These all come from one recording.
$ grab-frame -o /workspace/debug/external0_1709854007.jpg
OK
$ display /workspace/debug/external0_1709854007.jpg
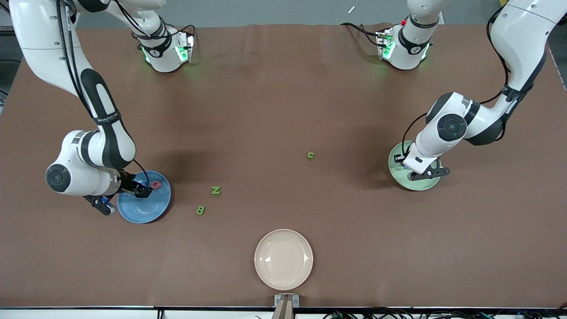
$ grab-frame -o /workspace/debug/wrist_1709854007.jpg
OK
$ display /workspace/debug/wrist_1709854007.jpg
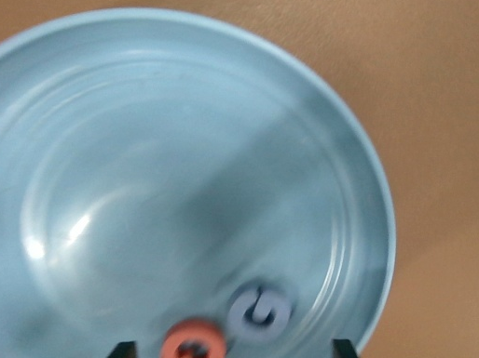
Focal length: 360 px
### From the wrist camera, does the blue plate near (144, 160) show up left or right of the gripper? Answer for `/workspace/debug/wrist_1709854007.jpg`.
Left.

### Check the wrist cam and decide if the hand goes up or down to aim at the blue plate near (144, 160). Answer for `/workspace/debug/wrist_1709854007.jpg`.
Up.

